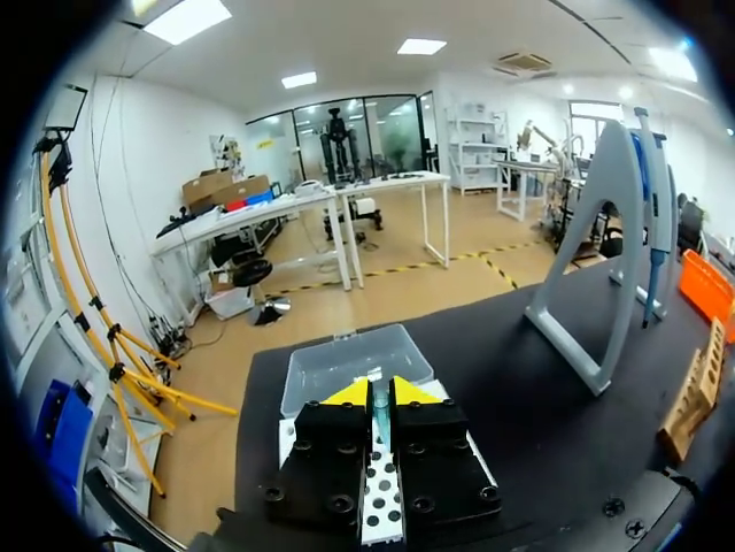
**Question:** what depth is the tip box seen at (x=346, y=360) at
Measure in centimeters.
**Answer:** 26

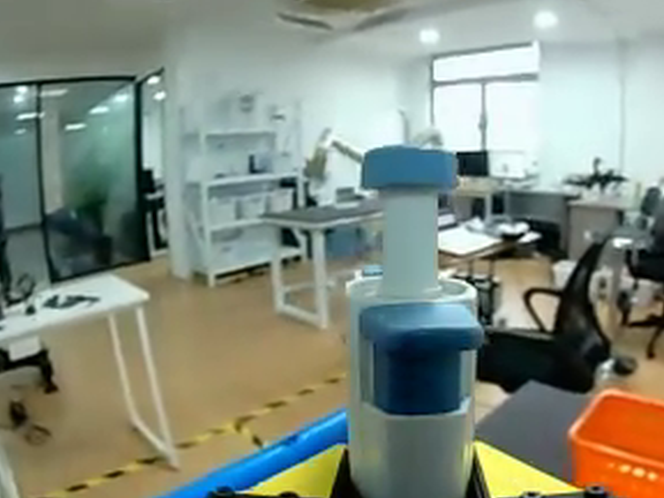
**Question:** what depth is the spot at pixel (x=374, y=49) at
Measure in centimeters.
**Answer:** 593

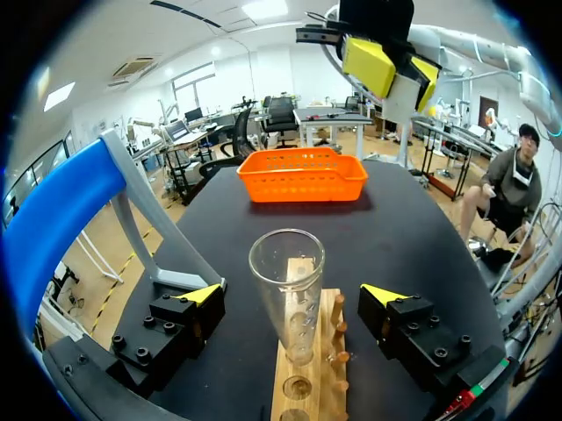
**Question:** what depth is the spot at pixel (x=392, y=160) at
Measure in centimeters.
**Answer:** 214

